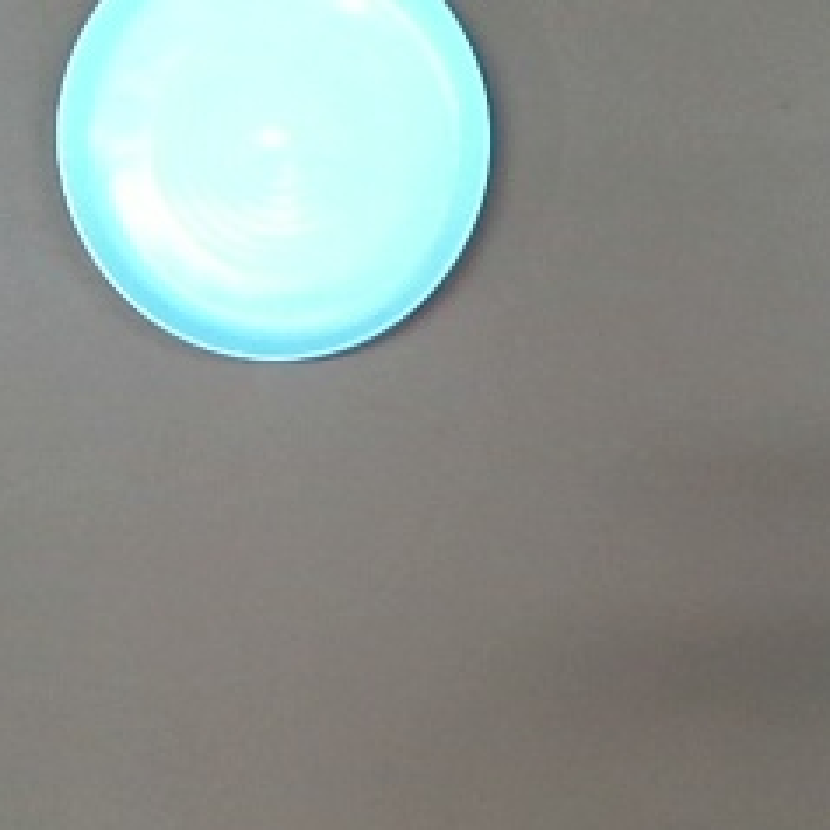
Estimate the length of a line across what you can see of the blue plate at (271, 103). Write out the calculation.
Physical size ≈ 18.5 cm
Opposite edges: (57, 138), (488, 138)
Apparent size = 488 − 57 = 431 px
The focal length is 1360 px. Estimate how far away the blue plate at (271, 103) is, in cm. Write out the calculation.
Distance from the camera = focal length × physical size / apparent size = 1360 × 18.5 / 431 = 58.4 cm
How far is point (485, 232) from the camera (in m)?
0.60
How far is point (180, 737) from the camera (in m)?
0.64
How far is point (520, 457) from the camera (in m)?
0.61
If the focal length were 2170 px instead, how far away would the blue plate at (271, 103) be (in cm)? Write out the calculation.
Distance from the camera = focal length × physical size / apparent size = 2170 × 18.5 / 431 = 93.1 cm
